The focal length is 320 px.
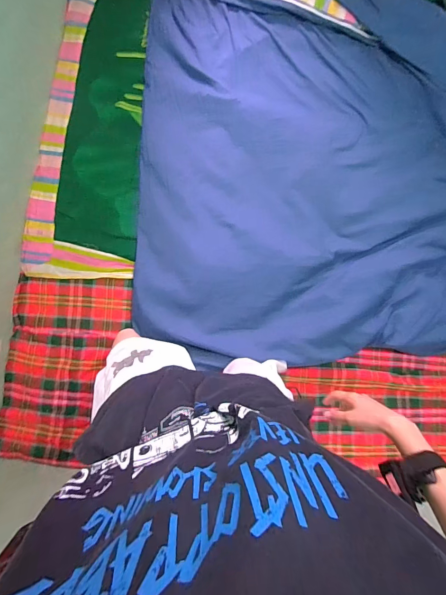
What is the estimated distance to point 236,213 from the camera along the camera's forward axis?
4.340 feet

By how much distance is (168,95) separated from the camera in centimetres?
127.7

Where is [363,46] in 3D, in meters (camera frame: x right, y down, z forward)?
(0.669, -1.201, 1.299)

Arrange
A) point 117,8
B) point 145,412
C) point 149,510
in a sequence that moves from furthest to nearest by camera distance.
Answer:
point 117,8
point 145,412
point 149,510

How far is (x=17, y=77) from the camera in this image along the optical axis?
3.798 feet

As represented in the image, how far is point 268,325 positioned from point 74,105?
1.316 m

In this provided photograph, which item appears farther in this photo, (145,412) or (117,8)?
(117,8)

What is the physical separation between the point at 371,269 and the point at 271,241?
0.466 metres

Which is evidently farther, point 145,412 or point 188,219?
point 188,219

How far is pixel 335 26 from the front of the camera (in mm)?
1261

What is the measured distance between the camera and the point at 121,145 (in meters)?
1.397

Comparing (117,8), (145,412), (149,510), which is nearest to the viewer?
(149,510)

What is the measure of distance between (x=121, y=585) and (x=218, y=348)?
109.6 cm

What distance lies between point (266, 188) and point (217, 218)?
9.69 inches

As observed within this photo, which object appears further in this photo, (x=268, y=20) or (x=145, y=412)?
(x=268, y=20)

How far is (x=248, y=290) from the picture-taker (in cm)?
133.7

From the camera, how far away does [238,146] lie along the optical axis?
1.288 metres

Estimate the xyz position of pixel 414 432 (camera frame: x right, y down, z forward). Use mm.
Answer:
(289, 189, 525)

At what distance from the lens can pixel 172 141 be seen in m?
1.282

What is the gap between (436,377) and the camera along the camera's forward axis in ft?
4.832

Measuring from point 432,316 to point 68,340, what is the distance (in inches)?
61.70

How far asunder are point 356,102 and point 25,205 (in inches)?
61.93

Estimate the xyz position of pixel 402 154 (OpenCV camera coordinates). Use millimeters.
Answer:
(816, -668, 1332)
